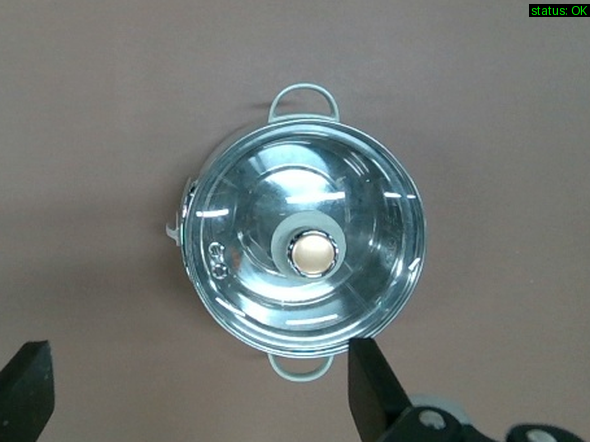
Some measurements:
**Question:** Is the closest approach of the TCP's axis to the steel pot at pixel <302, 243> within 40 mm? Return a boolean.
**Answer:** False

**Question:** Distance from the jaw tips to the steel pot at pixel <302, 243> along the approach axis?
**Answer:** 283 mm.

